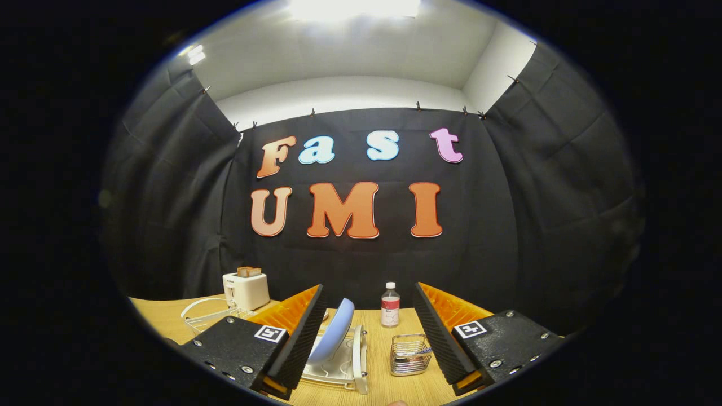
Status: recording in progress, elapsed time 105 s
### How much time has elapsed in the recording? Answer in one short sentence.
The recording has been running for 105 s.

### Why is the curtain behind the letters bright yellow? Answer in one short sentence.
The curtain behind the letters is actually black, not yellow.

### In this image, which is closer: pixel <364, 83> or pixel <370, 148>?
pixel <370, 148>

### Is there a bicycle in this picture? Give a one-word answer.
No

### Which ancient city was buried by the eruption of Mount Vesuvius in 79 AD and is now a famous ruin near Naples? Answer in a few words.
Pompeii

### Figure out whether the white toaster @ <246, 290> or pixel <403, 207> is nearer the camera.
the white toaster @ <246, 290>

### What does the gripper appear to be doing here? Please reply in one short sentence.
It seems to be handling a blue plate at a white dish rack.

